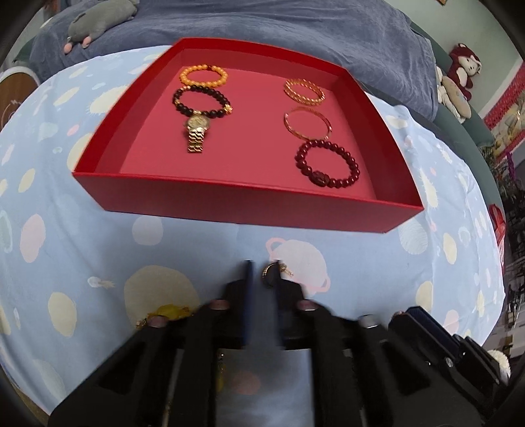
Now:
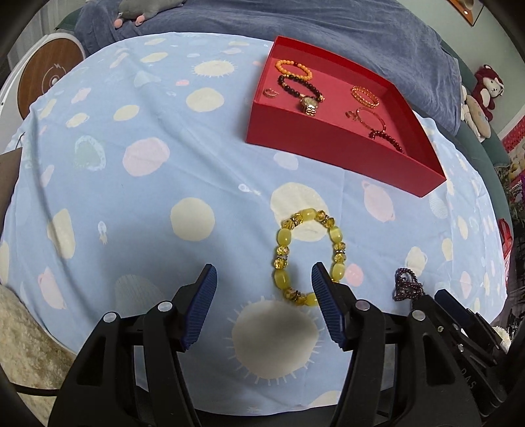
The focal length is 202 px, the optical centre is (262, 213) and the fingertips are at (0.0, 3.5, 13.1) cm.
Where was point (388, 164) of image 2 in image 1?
[318, 210]
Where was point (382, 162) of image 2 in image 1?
[306, 210]
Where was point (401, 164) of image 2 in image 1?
[341, 206]
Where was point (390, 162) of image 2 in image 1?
[320, 207]
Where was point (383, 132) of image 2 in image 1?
[324, 140]
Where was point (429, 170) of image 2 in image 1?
[392, 205]
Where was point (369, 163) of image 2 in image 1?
[284, 214]
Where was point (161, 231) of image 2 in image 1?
[45, 323]
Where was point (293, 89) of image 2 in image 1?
[186, 106]
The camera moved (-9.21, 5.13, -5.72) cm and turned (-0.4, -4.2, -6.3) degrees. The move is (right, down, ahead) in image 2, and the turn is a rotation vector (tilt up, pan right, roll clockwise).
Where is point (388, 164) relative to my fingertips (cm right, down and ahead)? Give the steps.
Same point in image 1: (318, 210)
Lens distortion: too large to triangulate
Depth ~ 17.4 cm
Right of the camera ~ 12.9 cm
Down from the camera ~ -5.0 cm
From the fingertips = (right, down, depth) - fingertips = (12.9, -5.0, 17.4) - (0.0, 3.5, 13.1) = (12.9, -8.5, 4.3) cm
Would the fingertips close on that exact spot? no
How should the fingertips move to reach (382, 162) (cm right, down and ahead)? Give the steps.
Same point in image 1: (306, 210)
Lens distortion: too large to triangulate
Depth ~ 17.4 cm
Right of the camera ~ 12.1 cm
Down from the camera ~ -5.2 cm
From the fingertips = (right, down, depth) - fingertips = (12.1, -5.2, 17.4) - (0.0, 3.5, 13.1) = (12.1, -8.7, 4.3) cm
Would the fingertips close on that exact spot? no
